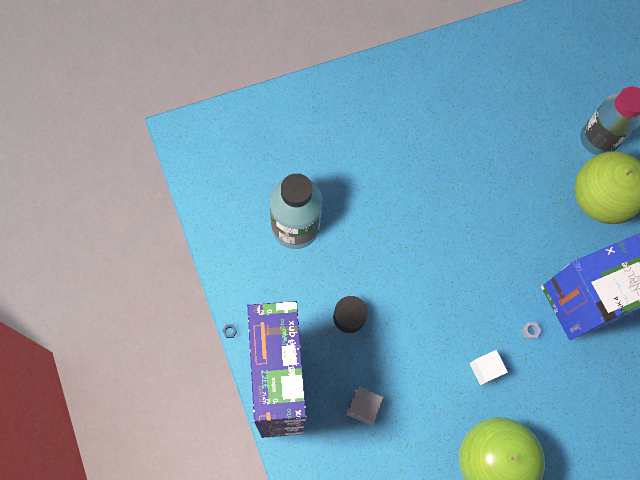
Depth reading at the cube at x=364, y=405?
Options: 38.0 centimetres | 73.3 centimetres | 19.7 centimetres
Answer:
73.3 centimetres
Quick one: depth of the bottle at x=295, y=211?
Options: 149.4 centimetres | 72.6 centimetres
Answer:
72.6 centimetres
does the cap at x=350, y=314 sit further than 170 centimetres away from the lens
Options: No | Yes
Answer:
No
